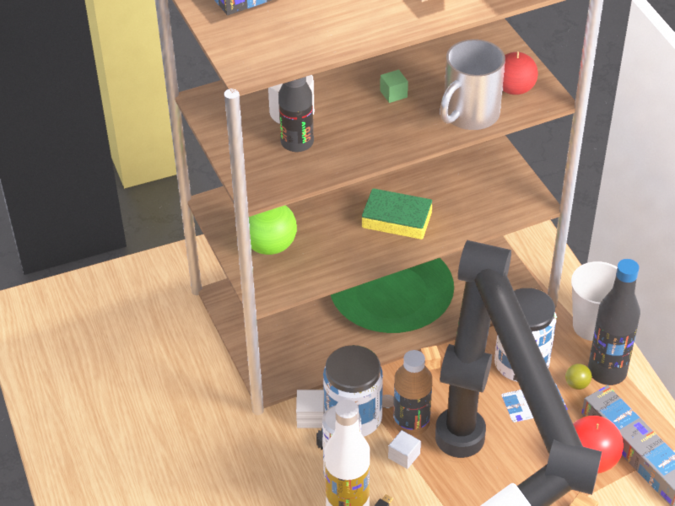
Question: Is the sponge near column 396, row 213 less than 120 cm out from the lens?
Answer: No

Question: What's the z-distance of the plate near column 399, row 298 from the camera?
Answer: Approximately 228 cm

Question: So how far away from us is the mug near column 472, row 84 in this picture?
Answer: Approximately 189 cm

Question: Of the two, the spot at pixel column 81, row 157 and the bottle near column 296, row 115, which one is farther back?
Answer: The spot at pixel column 81, row 157

Question: Find which of the spot at pixel column 196, row 148 and the spot at pixel column 617, row 431 lies farther from the camera.
Answer: The spot at pixel column 196, row 148

Question: I'd like the distance from the camera to the spot at pixel column 131, row 503.
Answer: Approximately 204 cm

Question: What is the distance between the spot at pixel column 131, row 503 and the bottle near column 296, row 115, measured point to point?
Answer: Approximately 60 cm

